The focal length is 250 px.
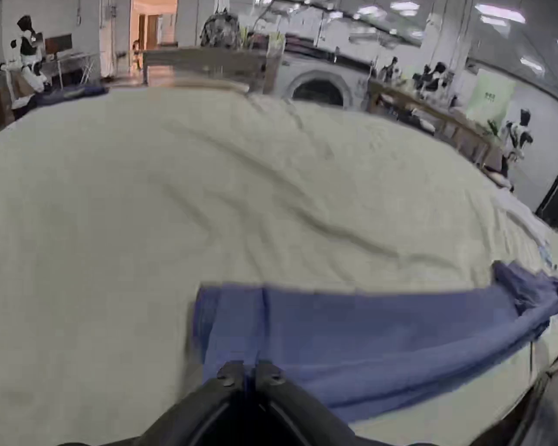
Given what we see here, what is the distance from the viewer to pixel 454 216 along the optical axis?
0.472 m

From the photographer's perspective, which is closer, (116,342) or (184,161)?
(116,342)

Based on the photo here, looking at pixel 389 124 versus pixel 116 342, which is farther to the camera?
pixel 389 124

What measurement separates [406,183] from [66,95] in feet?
3.564

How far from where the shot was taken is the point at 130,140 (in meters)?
0.390

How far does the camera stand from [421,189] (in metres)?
0.518

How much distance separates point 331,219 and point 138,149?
1.095ft

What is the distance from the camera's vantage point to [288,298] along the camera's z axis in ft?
0.645

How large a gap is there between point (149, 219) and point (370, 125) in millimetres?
869

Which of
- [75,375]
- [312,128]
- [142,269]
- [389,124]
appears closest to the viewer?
[75,375]

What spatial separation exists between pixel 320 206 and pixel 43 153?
51.6 centimetres

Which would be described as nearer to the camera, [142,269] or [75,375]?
[75,375]

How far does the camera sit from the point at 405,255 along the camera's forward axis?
31.8 centimetres

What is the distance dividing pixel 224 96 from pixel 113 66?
6092 millimetres

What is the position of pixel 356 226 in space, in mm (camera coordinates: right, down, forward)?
(109, 3, 338)

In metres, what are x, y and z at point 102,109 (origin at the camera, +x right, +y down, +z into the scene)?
(-0.472, -0.339, 0.528)

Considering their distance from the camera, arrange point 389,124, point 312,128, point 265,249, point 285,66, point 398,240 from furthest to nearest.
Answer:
point 285,66
point 389,124
point 312,128
point 398,240
point 265,249

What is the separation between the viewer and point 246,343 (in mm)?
158

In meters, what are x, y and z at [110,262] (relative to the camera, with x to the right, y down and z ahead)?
(-0.165, 0.035, 0.202)

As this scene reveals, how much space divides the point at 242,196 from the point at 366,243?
174mm

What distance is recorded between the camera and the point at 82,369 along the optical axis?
123 millimetres

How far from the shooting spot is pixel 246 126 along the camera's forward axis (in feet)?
1.780

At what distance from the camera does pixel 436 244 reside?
366 millimetres
